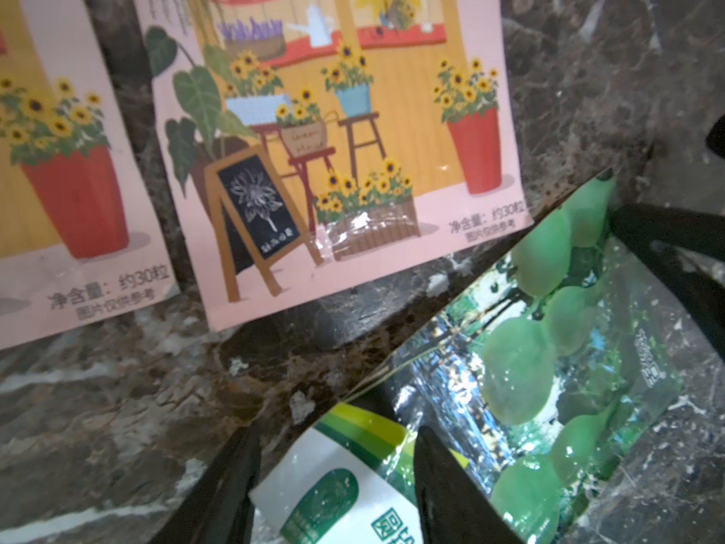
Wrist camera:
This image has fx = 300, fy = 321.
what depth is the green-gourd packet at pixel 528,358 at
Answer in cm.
The green-gourd packet at pixel 528,358 sits about 12.4 cm away.
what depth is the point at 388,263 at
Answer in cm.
The point at 388,263 sits about 10.1 cm away.
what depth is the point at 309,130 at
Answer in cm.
The point at 309,130 sits about 8.8 cm away.
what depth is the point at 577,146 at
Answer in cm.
The point at 577,146 sits about 12.8 cm away.
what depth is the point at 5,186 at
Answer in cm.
The point at 5,186 sits about 6.5 cm away.
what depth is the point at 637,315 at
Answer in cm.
The point at 637,315 sits about 15.0 cm away.
